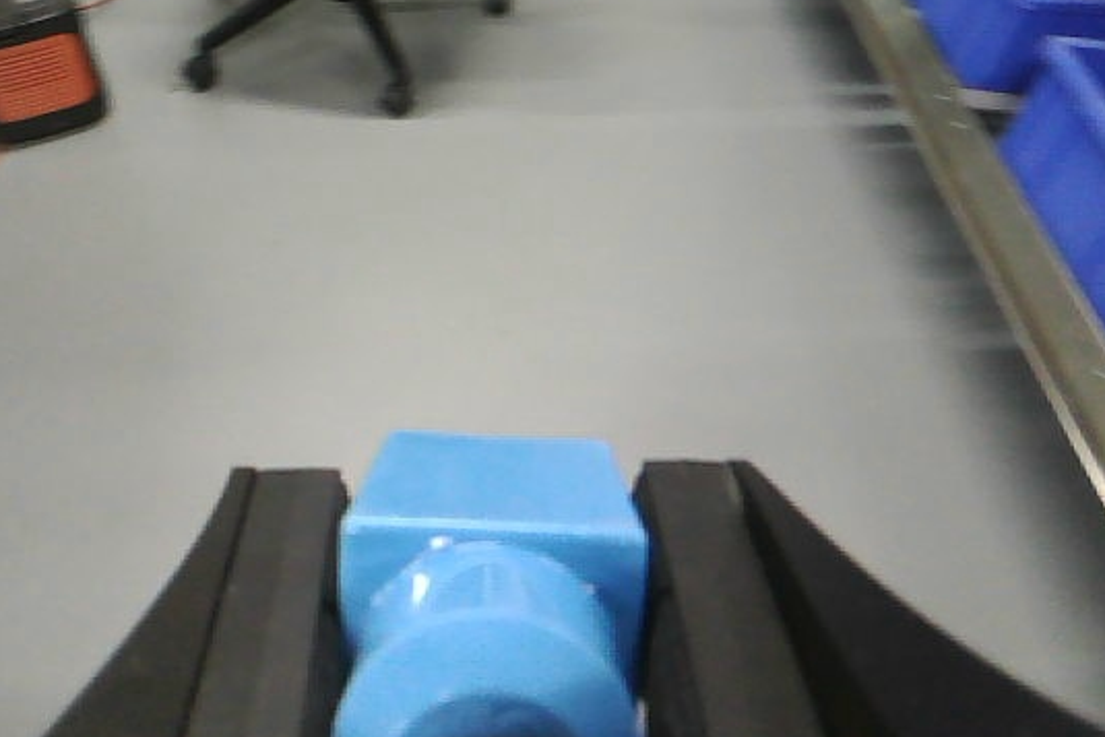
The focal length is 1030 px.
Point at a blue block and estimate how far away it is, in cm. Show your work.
Position in the image: (494, 554)
Endpoints: (341, 599), (641, 612)
Size in the image = sqrt((641 - 341)**2 + (612 - 599)**2) = 300 px
Physical size ~ 3.0 cm
Distance from the camera = focal length * physical size / size in the image = 1030 * 3.0 / 300 = 10.3 cm
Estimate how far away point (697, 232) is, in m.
1.69
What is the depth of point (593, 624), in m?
0.10
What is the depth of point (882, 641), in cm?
8.3
